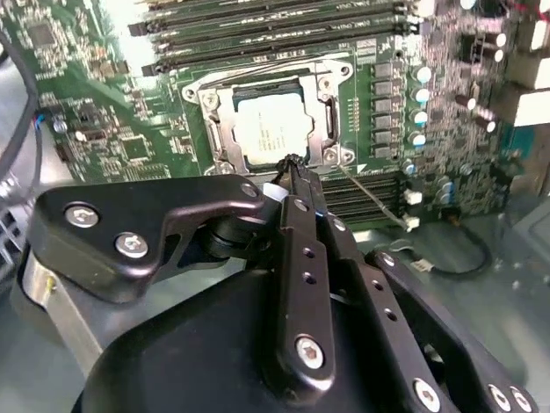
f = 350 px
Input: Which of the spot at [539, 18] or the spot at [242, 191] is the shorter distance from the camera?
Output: spot at [242, 191]
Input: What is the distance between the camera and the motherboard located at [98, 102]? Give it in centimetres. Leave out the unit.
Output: 21.5
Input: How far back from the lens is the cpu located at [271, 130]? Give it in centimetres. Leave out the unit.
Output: 21.8
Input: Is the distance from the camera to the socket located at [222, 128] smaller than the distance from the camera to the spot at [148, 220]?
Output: no
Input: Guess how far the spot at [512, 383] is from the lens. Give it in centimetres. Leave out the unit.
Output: 8.9
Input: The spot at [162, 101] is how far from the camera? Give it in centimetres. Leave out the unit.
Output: 21.5
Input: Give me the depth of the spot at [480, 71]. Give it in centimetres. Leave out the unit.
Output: 21.0
